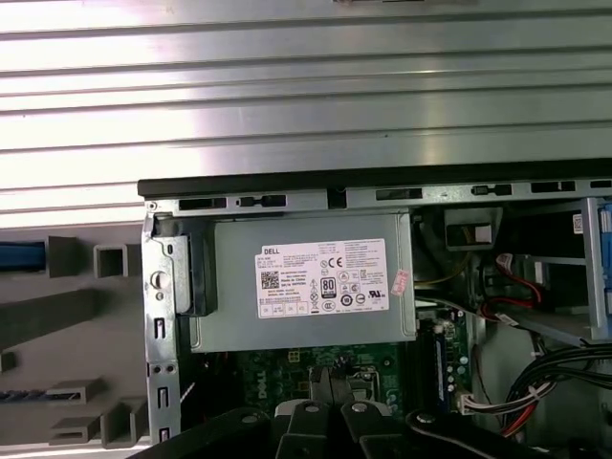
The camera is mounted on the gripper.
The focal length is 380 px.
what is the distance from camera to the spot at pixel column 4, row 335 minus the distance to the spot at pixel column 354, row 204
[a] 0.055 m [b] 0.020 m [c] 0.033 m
[c] 0.033 m
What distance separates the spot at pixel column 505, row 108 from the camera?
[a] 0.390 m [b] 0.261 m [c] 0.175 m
[a] 0.390 m
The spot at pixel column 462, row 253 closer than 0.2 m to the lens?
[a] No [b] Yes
[a] No
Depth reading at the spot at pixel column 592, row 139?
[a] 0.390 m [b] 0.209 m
[a] 0.390 m
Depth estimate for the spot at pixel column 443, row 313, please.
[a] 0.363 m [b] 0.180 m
[a] 0.363 m
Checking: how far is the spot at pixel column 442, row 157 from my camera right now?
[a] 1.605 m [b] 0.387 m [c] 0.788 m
[b] 0.387 m
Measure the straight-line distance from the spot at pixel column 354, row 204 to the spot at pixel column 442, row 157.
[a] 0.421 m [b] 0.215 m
[b] 0.215 m
